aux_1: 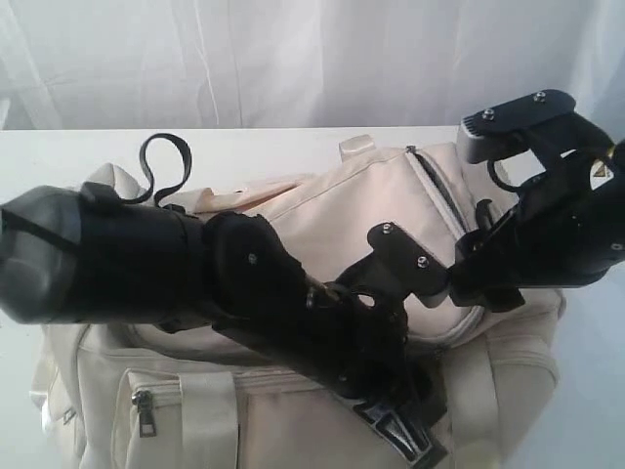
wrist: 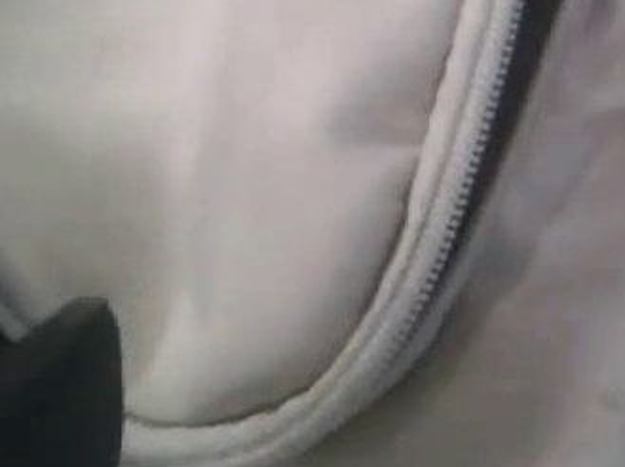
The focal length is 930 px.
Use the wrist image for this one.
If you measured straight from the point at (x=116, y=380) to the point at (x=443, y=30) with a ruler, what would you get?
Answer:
6.7 cm
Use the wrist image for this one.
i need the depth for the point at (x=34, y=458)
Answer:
9.8 cm
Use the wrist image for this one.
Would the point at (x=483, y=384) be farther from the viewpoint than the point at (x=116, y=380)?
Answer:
yes
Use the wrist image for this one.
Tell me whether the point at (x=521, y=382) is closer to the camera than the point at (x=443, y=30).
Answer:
no
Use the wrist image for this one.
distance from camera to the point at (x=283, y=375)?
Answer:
15.1 cm
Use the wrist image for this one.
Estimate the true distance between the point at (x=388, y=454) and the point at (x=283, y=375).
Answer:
2.9 cm
